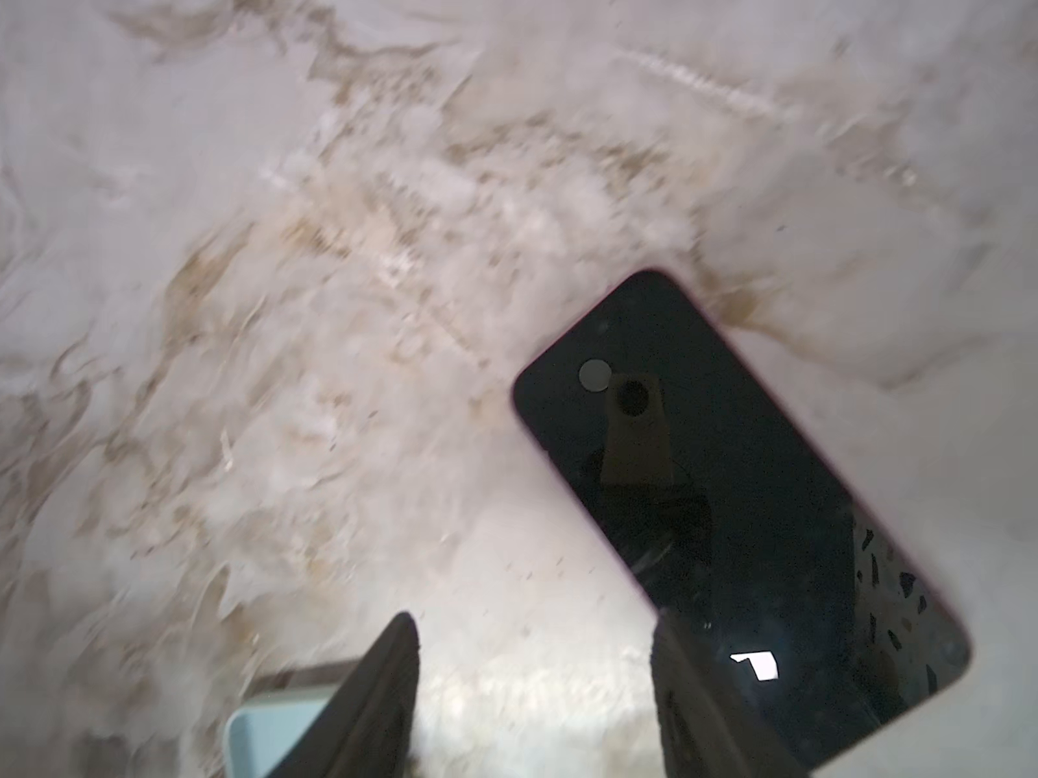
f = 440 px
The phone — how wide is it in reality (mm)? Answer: 70 mm
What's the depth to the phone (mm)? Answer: 143 mm
